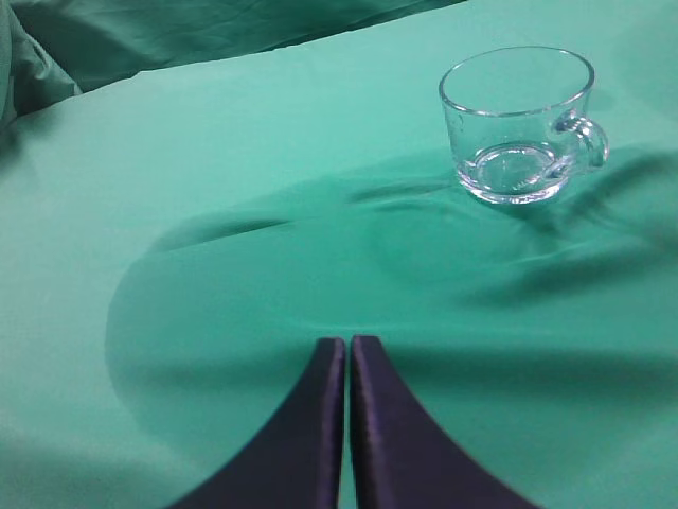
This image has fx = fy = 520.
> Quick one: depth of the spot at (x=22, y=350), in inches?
13.4 in
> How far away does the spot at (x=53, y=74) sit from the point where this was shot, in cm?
63.9 cm
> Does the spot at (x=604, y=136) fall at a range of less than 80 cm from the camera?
yes
